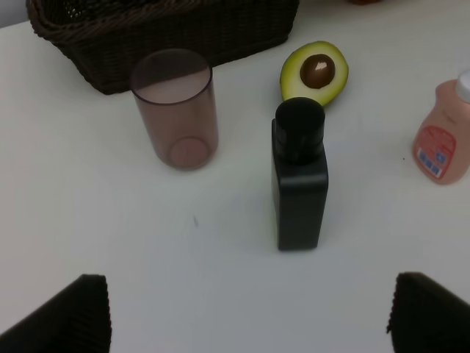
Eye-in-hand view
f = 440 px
**Specify the displacement of the fingertips to the dark basket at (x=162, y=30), resolved along the gripper's left-right, up-down and forward-back axes. Use a full sentence.**
The move is 7.7 cm to the left, 3.7 cm up and 36.8 cm forward.

**The cup or the pump bottle: which one is nearer the fingertips? Tell me briefly.**
The pump bottle is nearest.

